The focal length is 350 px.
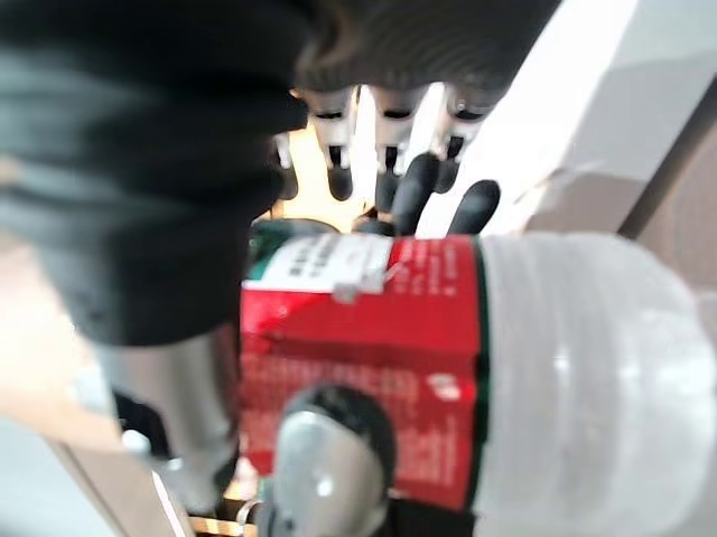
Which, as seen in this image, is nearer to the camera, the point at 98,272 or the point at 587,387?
the point at 98,272

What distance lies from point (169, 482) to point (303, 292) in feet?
0.179

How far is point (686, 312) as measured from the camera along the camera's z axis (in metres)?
0.085

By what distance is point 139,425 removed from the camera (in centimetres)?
7.1

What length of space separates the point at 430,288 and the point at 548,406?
39mm

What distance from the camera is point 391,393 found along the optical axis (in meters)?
0.081

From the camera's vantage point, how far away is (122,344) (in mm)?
63

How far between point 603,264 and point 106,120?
0.363 feet

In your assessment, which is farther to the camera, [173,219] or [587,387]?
[587,387]

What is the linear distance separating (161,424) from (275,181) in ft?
0.175

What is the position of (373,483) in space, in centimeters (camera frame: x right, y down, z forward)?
(0.6, 3.8, 6.8)

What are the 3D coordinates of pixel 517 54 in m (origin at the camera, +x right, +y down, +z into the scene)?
(0.038, -0.050, 0.077)

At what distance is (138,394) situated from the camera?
69 mm

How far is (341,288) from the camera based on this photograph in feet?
0.319

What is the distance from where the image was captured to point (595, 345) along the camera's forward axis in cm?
8.5

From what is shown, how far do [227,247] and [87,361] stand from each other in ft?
0.252

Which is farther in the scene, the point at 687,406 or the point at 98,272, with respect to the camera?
the point at 687,406

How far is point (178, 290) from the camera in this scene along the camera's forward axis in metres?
0.060

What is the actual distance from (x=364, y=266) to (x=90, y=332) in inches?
2.57

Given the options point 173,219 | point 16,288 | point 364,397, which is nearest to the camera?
point 173,219

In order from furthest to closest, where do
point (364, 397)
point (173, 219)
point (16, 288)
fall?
point (16, 288)
point (364, 397)
point (173, 219)

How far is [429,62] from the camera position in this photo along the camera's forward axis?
0.075 m

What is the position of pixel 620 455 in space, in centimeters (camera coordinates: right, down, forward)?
(6.7, 4.1, 8.5)
